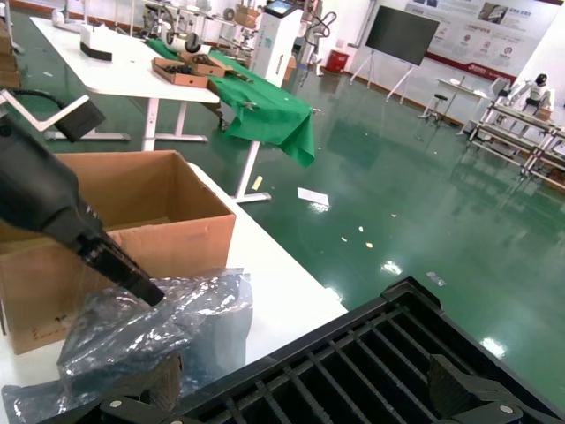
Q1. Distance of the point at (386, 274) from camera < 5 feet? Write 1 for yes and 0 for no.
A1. 0

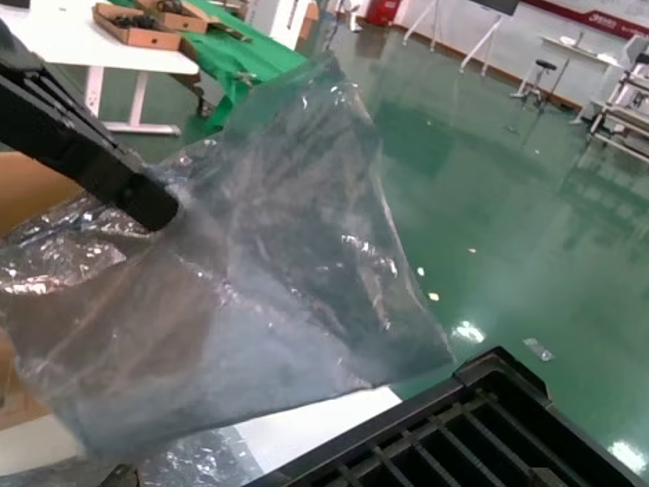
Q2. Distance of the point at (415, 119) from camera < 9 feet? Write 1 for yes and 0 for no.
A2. 0

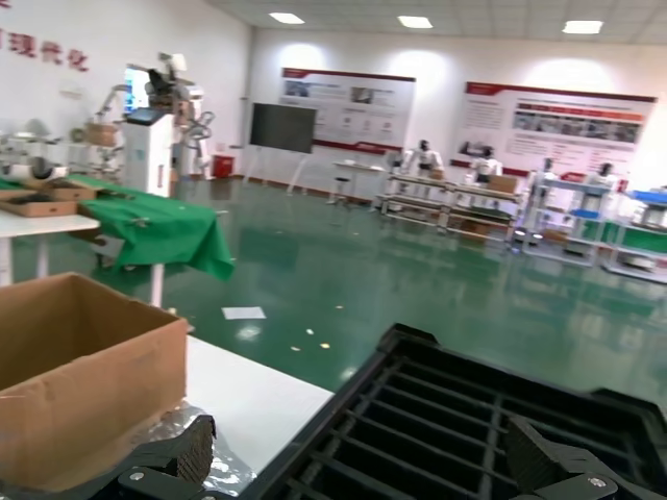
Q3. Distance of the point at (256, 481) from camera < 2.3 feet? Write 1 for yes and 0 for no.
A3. 1

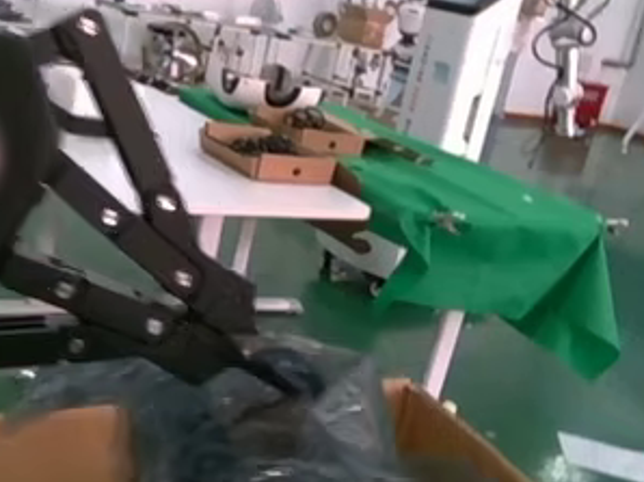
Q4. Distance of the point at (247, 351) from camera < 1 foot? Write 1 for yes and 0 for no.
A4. 1

